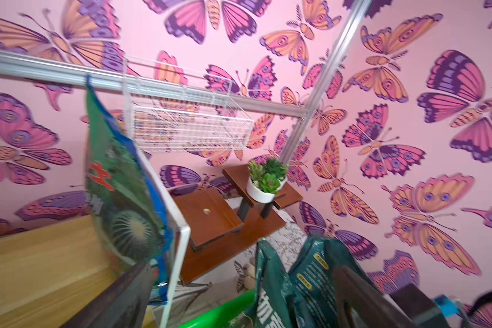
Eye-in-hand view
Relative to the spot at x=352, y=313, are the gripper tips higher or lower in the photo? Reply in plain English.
In the photo, the gripper tips appear higher than the spot at x=352, y=313.
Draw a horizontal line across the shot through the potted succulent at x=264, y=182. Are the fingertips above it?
No.
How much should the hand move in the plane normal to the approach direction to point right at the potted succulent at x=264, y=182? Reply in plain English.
Aligning the claw with the potted succulent at x=264, y=182 in the gripper's own frame takes 5.5 cm to the right and 15.4 cm down.
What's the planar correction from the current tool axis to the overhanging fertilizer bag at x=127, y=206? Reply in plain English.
To center the overhanging fertilizer bag at x=127, y=206 on the tool axis, the gripper moves 12.0 cm to the left and 3.6 cm down.
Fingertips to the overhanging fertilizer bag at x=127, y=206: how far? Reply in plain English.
The distance from the fingertips to the overhanging fertilizer bag at x=127, y=206 is 16.0 cm.
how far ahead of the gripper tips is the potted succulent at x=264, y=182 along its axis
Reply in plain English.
Moving straight along its axis, the tool tip reaches the level of the potted succulent at x=264, y=182 after 33.9 cm.
